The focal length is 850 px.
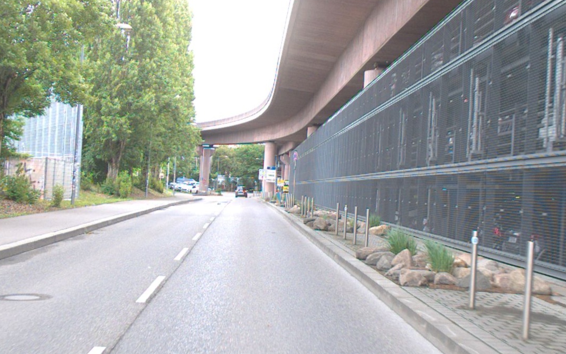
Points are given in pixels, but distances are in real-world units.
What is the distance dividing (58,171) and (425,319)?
38164mm

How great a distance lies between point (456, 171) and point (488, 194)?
2.93 meters

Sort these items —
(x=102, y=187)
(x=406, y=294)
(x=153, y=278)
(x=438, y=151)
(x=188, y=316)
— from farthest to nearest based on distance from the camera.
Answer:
(x=102, y=187), (x=438, y=151), (x=153, y=278), (x=406, y=294), (x=188, y=316)

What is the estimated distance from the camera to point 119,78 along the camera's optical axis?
200ft

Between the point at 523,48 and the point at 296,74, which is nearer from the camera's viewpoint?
the point at 523,48

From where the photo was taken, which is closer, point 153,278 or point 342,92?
point 153,278

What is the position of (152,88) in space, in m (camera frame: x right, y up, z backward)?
(-9.48, 6.11, -61.57)

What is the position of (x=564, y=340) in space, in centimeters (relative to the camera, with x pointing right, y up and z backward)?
(271, -150, -827)

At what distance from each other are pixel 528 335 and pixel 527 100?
347 inches

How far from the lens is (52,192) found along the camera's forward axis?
144 ft

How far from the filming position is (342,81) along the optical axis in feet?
188

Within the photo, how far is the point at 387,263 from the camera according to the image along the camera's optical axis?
14.6 m

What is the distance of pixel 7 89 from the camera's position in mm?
34168

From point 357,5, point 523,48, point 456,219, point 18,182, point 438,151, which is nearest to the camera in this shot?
point 523,48

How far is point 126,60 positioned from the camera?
61652 mm

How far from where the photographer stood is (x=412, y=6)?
3278 cm

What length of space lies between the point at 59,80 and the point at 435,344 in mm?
26206

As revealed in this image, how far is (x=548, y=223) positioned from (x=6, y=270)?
30.6 ft

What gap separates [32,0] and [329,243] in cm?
1102

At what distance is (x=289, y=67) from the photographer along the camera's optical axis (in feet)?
226

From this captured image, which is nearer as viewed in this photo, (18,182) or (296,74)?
(18,182)

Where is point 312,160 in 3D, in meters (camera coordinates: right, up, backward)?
(2.49, 1.29, -72.20)

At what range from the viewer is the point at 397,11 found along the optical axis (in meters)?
36.0
